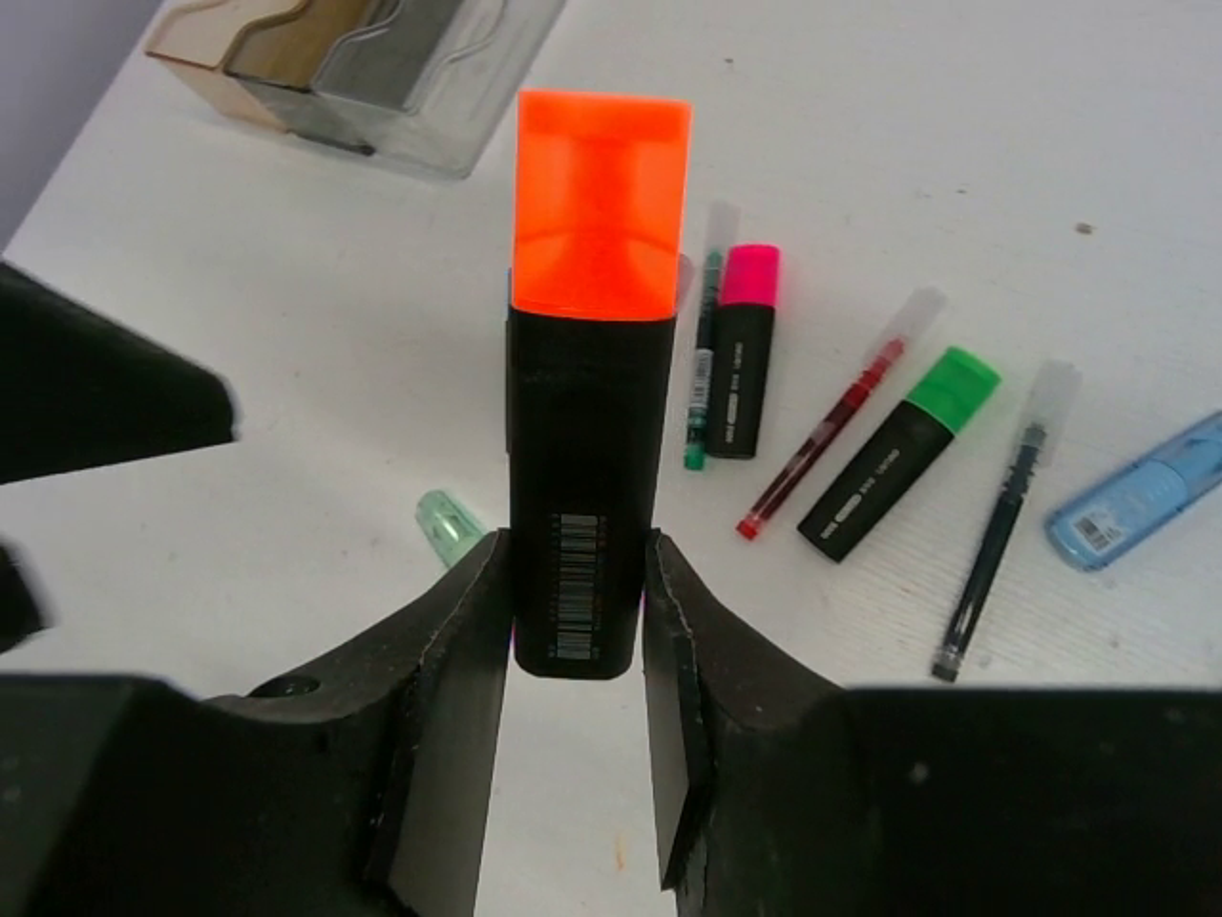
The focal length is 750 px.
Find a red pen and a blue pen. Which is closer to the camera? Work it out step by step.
Red pen: at (923, 306), depth ≈ 34.2 cm
Blue pen: at (1131, 505), depth ≈ 28.2 cm
Depths: 28.2 < 34.2
Closer to the camera: blue pen
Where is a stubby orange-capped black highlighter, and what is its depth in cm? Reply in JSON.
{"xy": [600, 157], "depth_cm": 10.8}
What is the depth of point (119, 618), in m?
0.45
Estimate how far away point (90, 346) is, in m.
0.15
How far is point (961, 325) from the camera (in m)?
0.34
